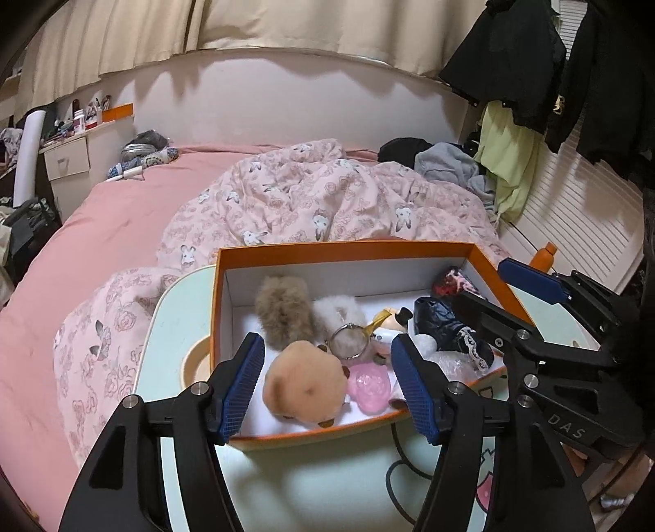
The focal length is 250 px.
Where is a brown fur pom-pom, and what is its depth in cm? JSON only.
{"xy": [283, 305], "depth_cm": 17.1}
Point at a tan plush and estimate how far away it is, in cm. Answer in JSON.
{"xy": [306, 383], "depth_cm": 14.8}
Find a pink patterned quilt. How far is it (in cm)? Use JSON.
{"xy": [303, 192], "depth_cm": 57.7}
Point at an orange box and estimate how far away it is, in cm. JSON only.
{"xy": [383, 274], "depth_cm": 22.2}
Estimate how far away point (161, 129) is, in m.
0.98
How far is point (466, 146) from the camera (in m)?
1.09
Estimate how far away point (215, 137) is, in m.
1.10
